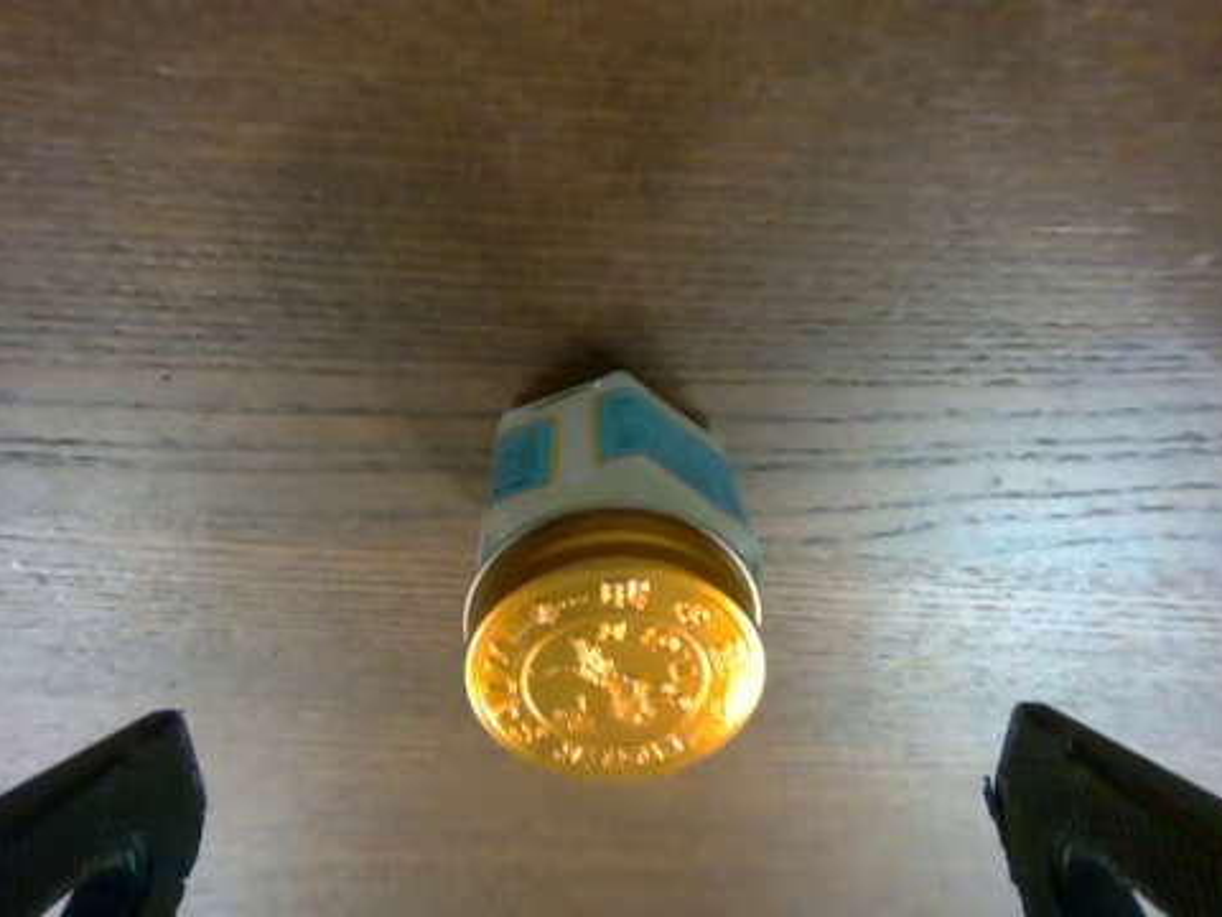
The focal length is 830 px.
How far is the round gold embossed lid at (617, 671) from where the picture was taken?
Maybe 4.1 in.
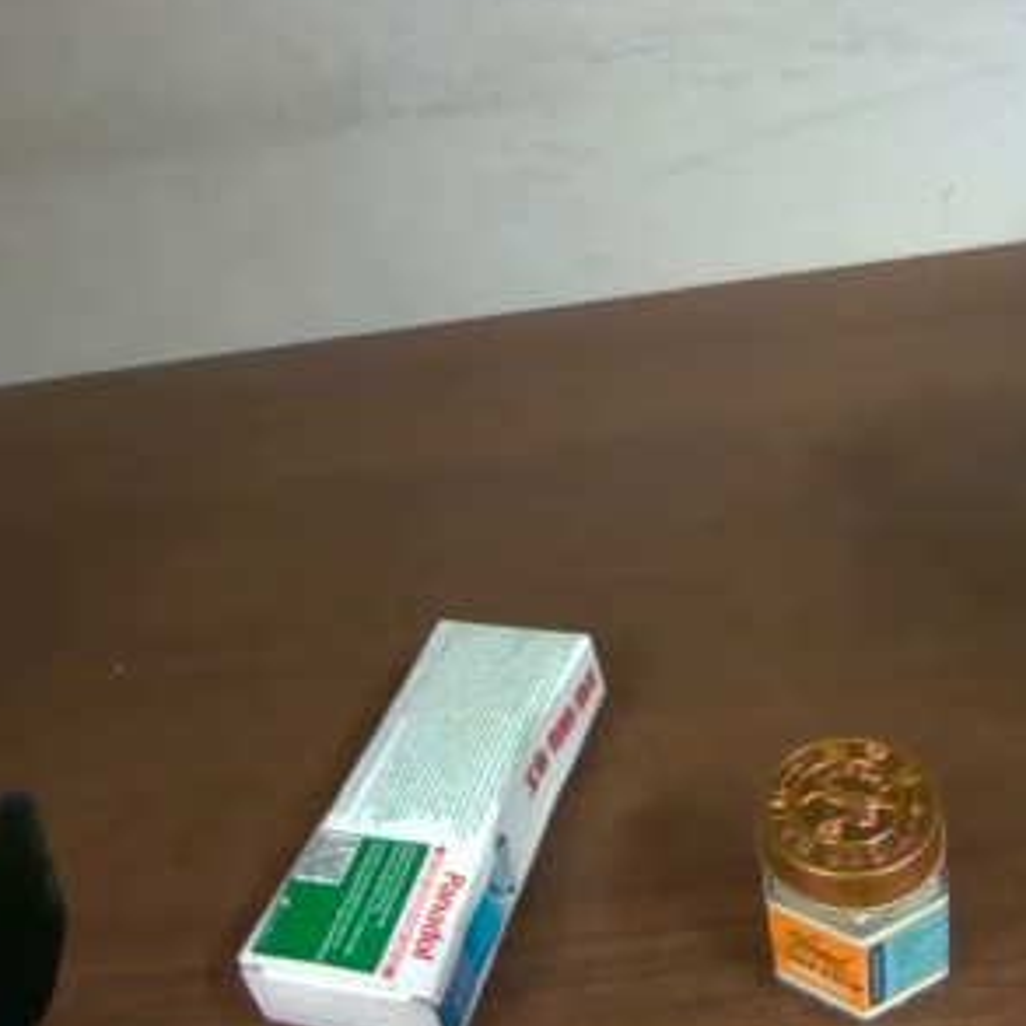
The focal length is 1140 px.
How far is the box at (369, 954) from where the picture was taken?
Maybe 10.2 in.
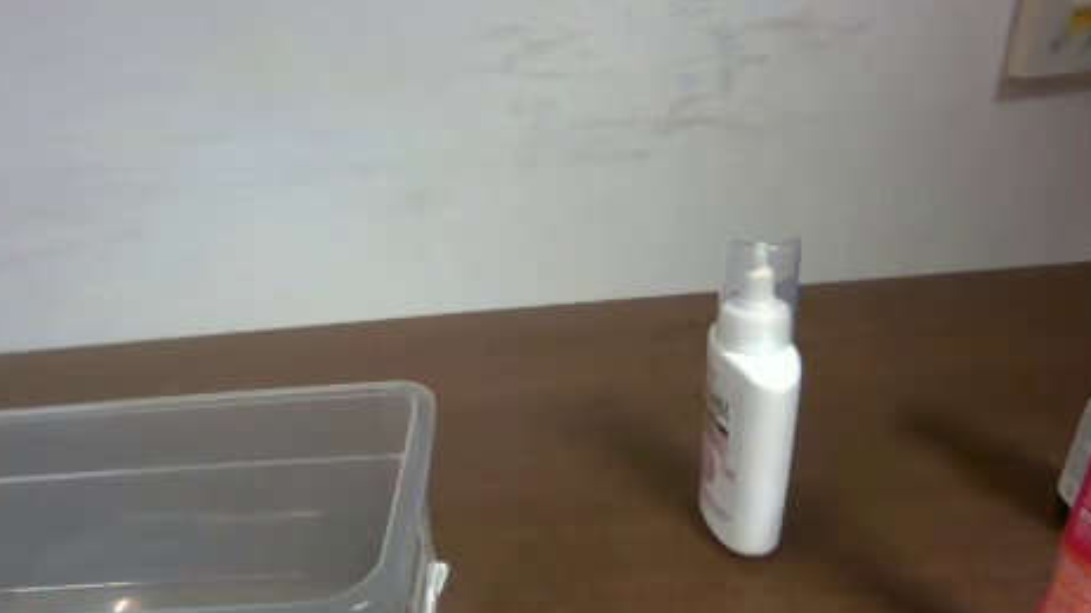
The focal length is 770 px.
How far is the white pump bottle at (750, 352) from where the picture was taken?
Maybe 12.0 in.
